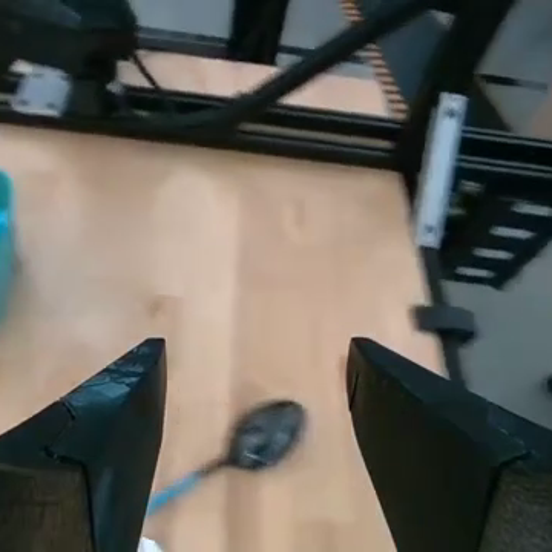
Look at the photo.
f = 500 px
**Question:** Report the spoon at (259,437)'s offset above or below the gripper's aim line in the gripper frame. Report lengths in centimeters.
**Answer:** down by 17.6 cm

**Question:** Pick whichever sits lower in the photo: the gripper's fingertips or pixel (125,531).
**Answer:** pixel (125,531)

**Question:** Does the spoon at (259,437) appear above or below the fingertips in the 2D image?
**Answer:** below

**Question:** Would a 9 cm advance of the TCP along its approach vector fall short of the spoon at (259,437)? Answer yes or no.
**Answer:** yes

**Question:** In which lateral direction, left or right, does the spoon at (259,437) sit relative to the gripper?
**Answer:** right

